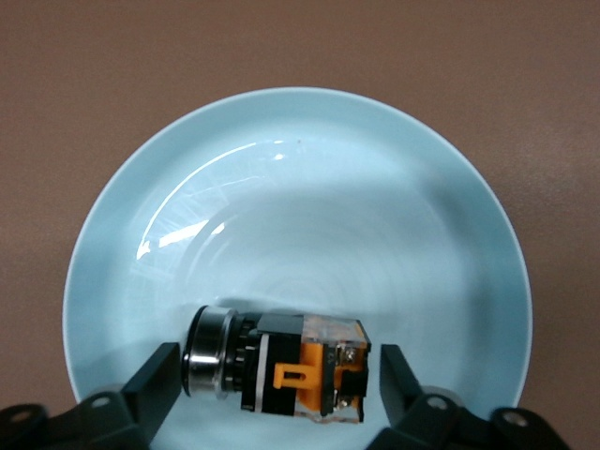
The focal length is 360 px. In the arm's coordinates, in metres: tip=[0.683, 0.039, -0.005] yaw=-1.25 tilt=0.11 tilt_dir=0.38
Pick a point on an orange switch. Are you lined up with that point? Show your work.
Orange switch: at (282, 370)
Spot straight below the gripper: (280, 366)
Offset right in the picture: about 0.004 m
Offset up in the picture: about 0.011 m
Picture right, in the arm's axes = (cos(yaw), sin(yaw)) = (cos(-1.25), sin(-1.25)) = (0.315, -0.949)
Picture up, in the arm's axes = (-sin(yaw), cos(yaw)) = (0.949, 0.315)
Move = offset right * picture right + offset up * picture up = 0.004 * (0.315, -0.949) + 0.011 * (0.949, 0.315) = (0.012, 0.000) m
Target = tip + move = (0.683, 0.039) + (0.012, 0.000) = (0.695, 0.039) m
Length of the move = sqrt(0.012^2 + 0.000^2) = 0.012 m
Lined up (within 0.02 m)? 0.012 < 0.02, so yes
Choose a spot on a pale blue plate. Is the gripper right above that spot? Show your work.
Pale blue plate: at (282, 169)
Spot straight below the gripper: (280, 366)
Offset right in the picture: about 0.003 m
Offset up in the picture: about 0.088 m
Picture right, in the arm's axes = (cos(yaw), sin(yaw)) = (cos(-1.25), sin(-1.25)) = (0.315, -0.949)
Picture up, in the arm's axes = (-sin(yaw), cos(yaw)) = (0.949, 0.315)
Move = offset right * picture right + offset up * picture up = 0.003 * (0.315, -0.949) + 0.088 * (0.949, 0.315) = (0.084, 0.025) m
Target = tip + move = (0.683, 0.039) + (0.084, 0.025) = (0.767, 0.064) m
Length of the move = sqrt(0.084^2 + 0.025^2) = 0.088 m
Lined up (within 0.02 m)? 0.088 >= 0.02, so no
